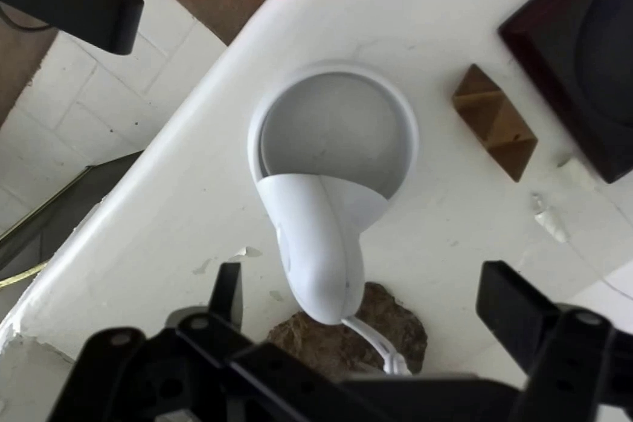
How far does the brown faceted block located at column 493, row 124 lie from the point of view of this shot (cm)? 23.1
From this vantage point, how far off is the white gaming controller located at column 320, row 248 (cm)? 17.2
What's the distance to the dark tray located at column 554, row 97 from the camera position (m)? 0.234
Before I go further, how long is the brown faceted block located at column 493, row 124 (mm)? 59
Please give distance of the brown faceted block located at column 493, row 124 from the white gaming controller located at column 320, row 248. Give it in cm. 12.8
